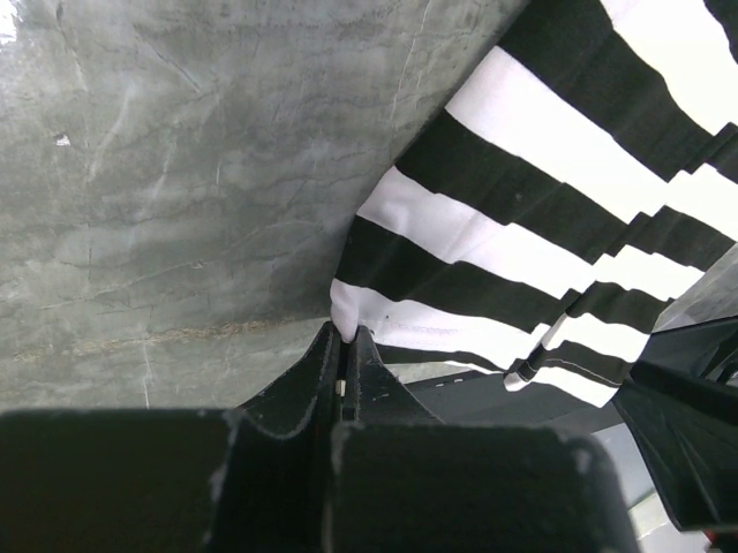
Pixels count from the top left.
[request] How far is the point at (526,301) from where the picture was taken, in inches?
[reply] 7.1in.
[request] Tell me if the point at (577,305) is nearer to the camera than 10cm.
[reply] Nope.
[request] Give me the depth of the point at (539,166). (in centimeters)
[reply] 13.8cm.
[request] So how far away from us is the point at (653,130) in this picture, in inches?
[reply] 5.8in.
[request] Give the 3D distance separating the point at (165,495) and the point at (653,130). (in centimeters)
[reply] 17.1cm.
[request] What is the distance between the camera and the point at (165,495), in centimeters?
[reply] 3.0cm.
